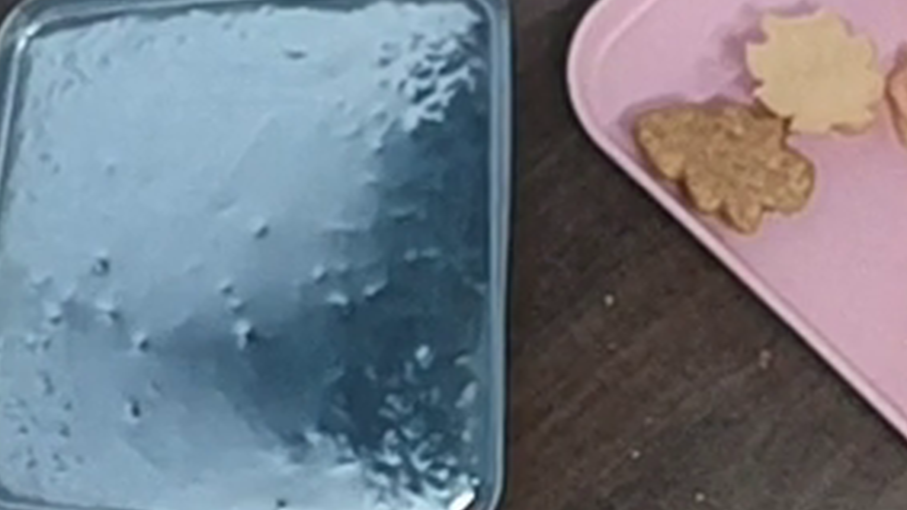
Q: Would the flower-shaped cookie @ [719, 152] be left of centre in a horizontally flipped copy of this image?
A: yes
Q: If the flower-shaped cookie slid sideways at a constant speed, which way, right or left, would get it out of the photo sooner?
A: right
